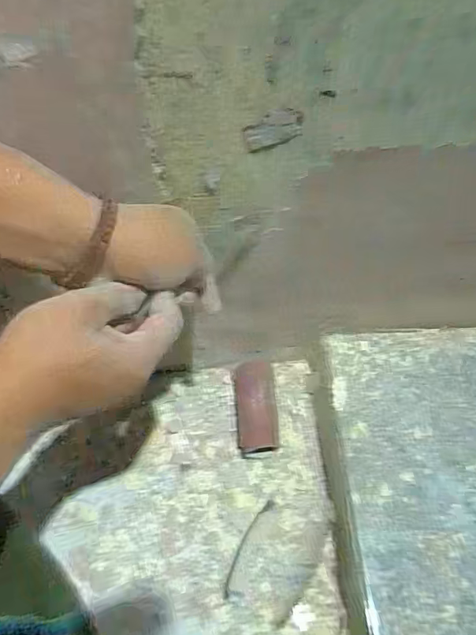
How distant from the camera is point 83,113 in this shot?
0.974 ft

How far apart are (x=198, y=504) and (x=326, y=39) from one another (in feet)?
1.374

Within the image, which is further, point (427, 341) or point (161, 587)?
point (427, 341)

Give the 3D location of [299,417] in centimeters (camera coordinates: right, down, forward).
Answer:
(6.9, 11.3, 53.9)

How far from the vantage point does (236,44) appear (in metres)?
0.272

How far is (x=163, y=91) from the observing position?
292mm

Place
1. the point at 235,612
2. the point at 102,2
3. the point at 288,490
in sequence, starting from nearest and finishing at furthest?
the point at 102,2 → the point at 235,612 → the point at 288,490

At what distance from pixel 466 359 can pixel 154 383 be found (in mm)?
350

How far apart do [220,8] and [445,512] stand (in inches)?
17.10

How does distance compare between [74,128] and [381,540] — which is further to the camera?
[381,540]

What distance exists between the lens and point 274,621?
0.436 m

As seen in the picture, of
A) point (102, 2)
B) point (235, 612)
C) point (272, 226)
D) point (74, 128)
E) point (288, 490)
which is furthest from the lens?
point (288, 490)

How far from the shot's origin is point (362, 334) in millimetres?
537

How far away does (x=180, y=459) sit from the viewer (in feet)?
1.691

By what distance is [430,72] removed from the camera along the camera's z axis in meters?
0.296

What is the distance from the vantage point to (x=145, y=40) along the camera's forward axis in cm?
26.6

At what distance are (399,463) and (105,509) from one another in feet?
0.982

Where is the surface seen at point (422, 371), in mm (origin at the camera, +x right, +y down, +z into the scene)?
(197, 59, 514)

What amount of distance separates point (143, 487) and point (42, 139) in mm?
349

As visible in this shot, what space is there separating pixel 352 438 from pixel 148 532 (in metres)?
0.227

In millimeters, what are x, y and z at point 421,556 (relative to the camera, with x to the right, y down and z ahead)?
(162, 212, 419)

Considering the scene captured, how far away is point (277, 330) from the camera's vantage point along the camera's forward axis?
1.722 feet
